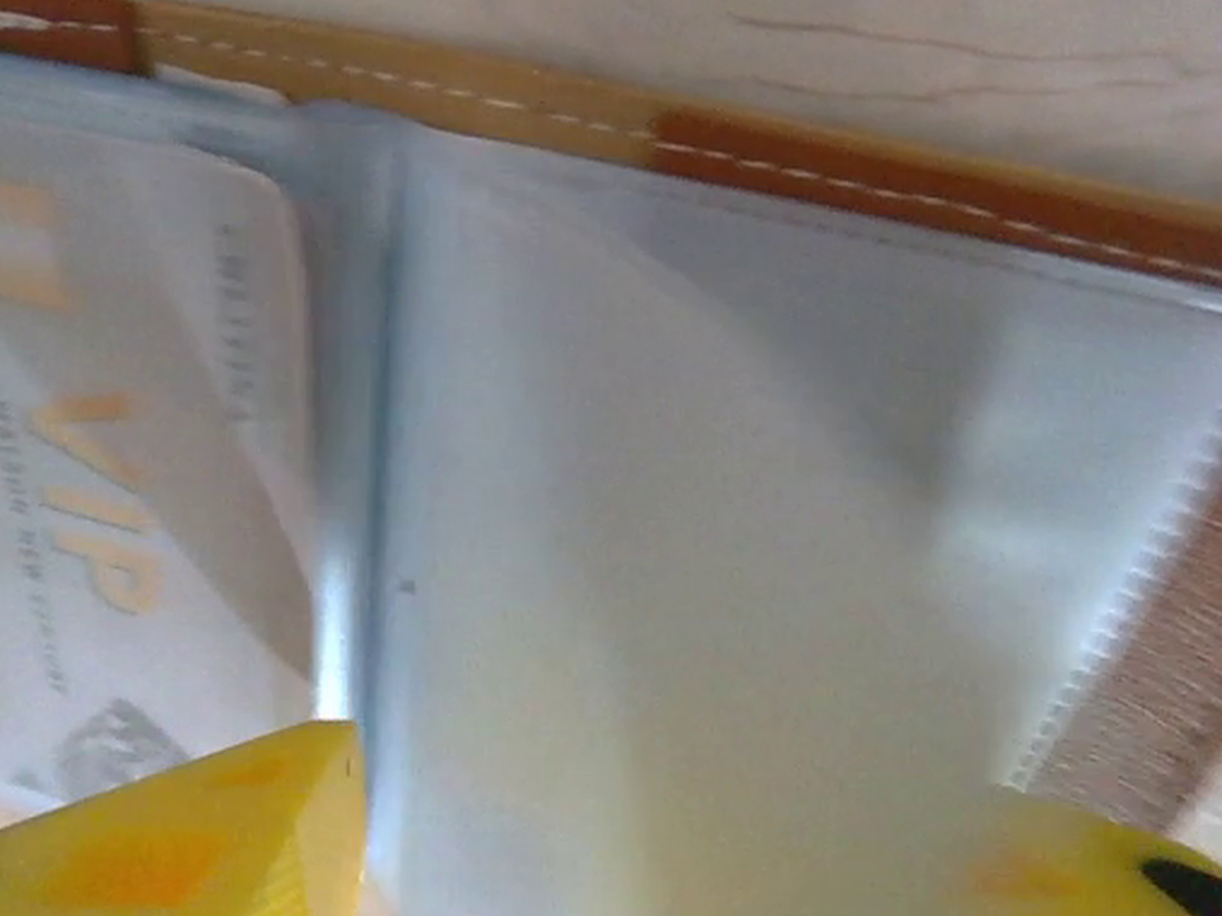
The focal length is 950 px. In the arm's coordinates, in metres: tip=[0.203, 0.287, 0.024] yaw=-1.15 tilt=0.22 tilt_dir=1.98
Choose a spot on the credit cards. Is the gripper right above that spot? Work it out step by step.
Credit cards: at (73, 517)
Going straight down, the gripper lands at: (562, 701)
Gap right in the image ≈ -0.053 m
Gap up in the image ≈ 0.018 m
Image right, in the arm's axes = (cos(yaw), sin(yaw)) = (cos(-1.15), sin(-1.15)) = (0.408, -0.913)
Image up, in the arm's axes = (-sin(yaw), cos(yaw)) = (0.913, 0.408)
Move = gap right * image right + gap up * image up = -0.053 * (0.408, -0.913) + 0.018 * (0.913, 0.408) = (-0.005, 0.056) m
New position = tip + move = (0.203, 0.287) + (-0.005, 0.056) = (0.198, 0.343) m
Distance to move = sqrt((-0.005)^2 + 0.056^2) = 0.056 m
Lined up (within 0.02 m)? 0.056 >= 0.02, so no
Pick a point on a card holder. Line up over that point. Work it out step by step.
Card holder: at (926, 198)
Going straight down, the gripper lands at: (562, 701)
Gap right in the image ≈ 0.029 m
Gap up in the image ≈ 0.054 m
Image right, in the arm's axes = (cos(yaw), sin(yaw)) = (cos(-1.15), sin(-1.15)) = (0.408, -0.913)
Image up, in the arm's axes = (-sin(yaw), cos(yaw)) = (0.913, 0.408)
Move = gap right * image right + gap up * image up = 0.029 * (0.408, -0.913) + 0.054 * (0.913, 0.408) = (0.061, -0.004) m
New position = tip + move = (0.203, 0.287) + (0.061, -0.004) = (0.264, 0.283) m
Distance to move = sqrt(0.061^2 + (-0.004)^2) = 0.061 m
Lined up before the move (within 0.02 m)? 0.061 >= 0.02, so no
